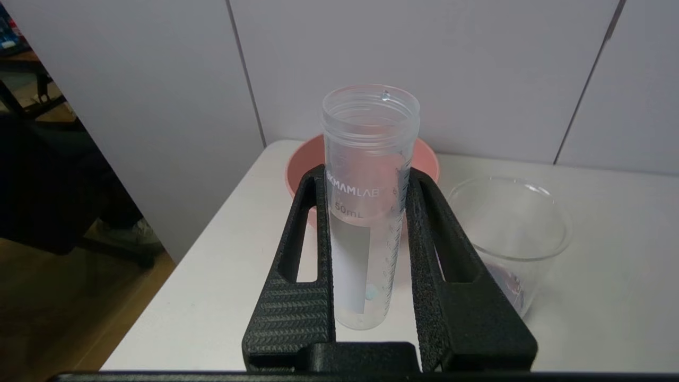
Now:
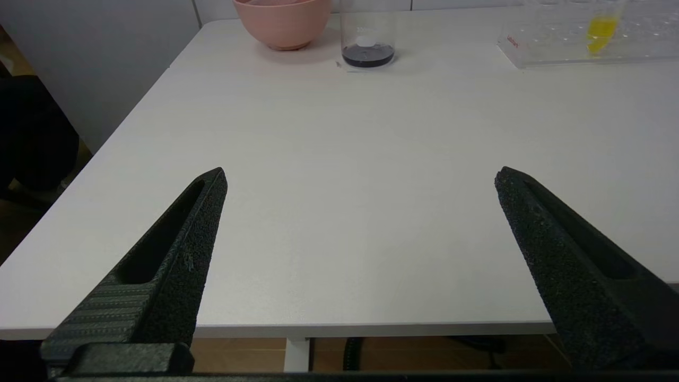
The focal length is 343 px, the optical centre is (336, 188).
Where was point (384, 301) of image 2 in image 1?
out of view
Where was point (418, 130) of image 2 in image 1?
out of view
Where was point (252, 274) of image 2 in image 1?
out of view
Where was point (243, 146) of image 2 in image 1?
out of view
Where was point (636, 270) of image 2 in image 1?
on the gripper
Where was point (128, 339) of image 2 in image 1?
on the gripper
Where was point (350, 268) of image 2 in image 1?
out of view
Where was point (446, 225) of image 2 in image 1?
out of view
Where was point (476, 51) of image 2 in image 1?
[664, 336]
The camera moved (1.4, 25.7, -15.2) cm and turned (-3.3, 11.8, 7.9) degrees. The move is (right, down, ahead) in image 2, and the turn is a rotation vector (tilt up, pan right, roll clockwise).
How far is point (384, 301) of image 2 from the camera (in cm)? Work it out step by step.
In image 1: out of view, so can't triangulate
Depth by eye ≈ 22.7 cm
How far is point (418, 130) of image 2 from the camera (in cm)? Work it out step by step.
In image 1: out of view, so can't triangulate
Depth by eye ≈ 35.7 cm
